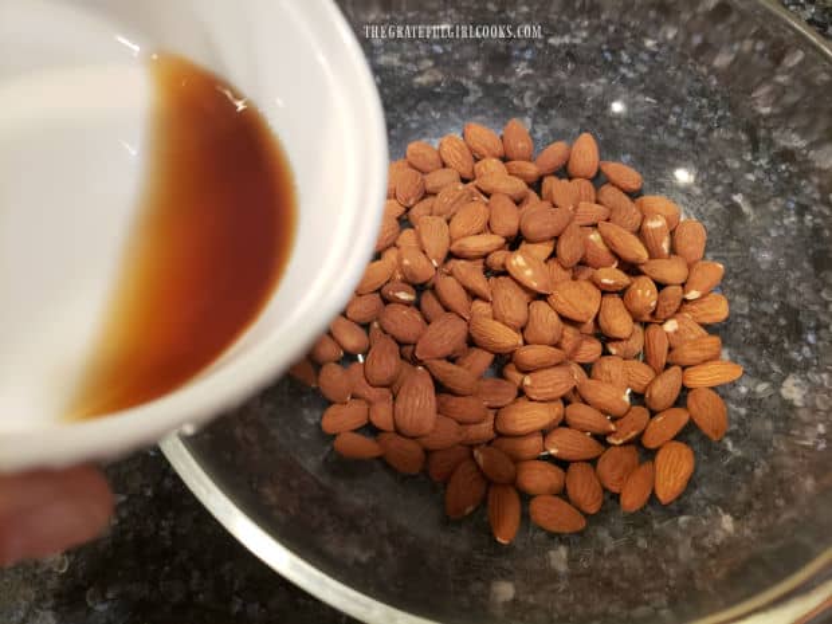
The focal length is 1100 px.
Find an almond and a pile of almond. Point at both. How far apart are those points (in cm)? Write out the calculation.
Almond: pixel (672, 470), depth: about 39.0 cm
Pile of almond: pixel (526, 333), depth: about 41.2 cm
Difference in the image plane: about 6.9 cm
Depth difference = 41.2 - 39.0 = 2.2 cm
Total distance = sqrt(difference in the image plane^2 + depth difference^2) = sqrt(6.9^2 + 2.2^2) = 7.2 cm
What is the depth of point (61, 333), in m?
0.286
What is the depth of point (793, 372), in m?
0.416
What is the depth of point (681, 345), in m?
0.416
